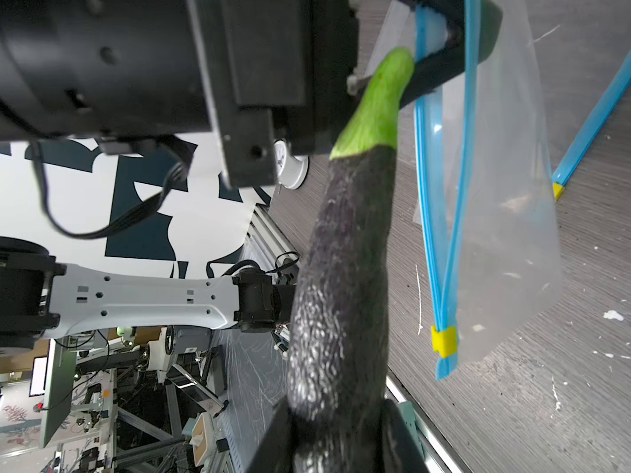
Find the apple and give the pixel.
Not found
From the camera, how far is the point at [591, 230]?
Roughly 22.3 cm
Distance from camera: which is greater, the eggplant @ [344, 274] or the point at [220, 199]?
The point at [220, 199]
